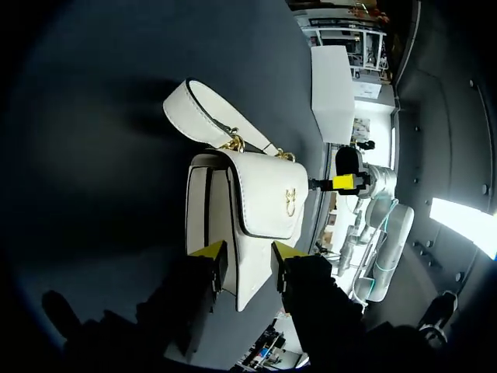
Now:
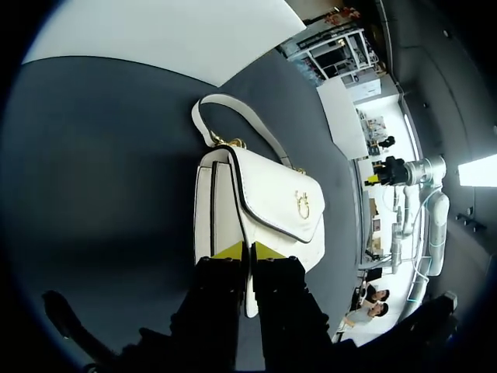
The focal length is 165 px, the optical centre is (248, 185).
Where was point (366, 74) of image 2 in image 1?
[368, 75]
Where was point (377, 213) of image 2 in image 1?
[335, 208]
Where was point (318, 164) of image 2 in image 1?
[279, 119]
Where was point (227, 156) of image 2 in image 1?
moved
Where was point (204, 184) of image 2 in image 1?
moved
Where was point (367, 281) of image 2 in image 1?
hidden
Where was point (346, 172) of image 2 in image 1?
[317, 153]
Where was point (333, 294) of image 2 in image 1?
[262, 302]
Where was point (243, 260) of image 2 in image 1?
on the gripper
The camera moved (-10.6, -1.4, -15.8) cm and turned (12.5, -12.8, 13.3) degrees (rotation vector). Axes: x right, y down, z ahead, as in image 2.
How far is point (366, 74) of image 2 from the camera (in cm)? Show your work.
Match in image 1: (368, 75)
Lens distortion: too large to triangulate
Depth by eye ≈ 270.9 cm
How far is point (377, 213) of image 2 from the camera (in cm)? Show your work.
Match in image 1: (335, 208)
Lens distortion: too large to triangulate
Depth by eye ≈ 368.3 cm
